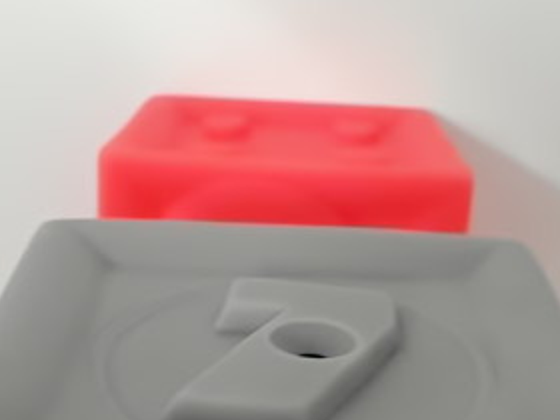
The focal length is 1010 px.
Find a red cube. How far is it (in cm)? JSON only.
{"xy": [219, 161], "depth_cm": 14.3}
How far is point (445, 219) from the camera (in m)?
0.144
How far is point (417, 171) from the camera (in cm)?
14.5
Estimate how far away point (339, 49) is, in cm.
18.8
